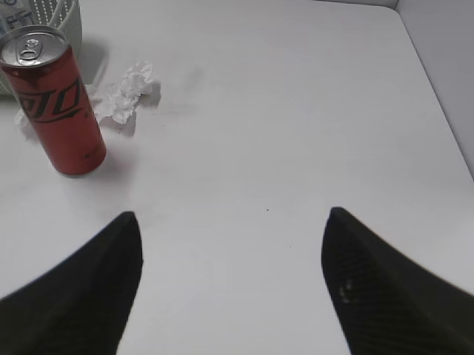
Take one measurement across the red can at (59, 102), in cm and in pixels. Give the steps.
Physical size ≈ 14.5 cm
Endpoints: (20, 28), (93, 168)
Size in the image = √((93 − 20)² + (168 − 28)²) = 158 px
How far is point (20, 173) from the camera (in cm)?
37.7
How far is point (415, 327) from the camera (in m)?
0.066
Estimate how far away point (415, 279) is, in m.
0.078
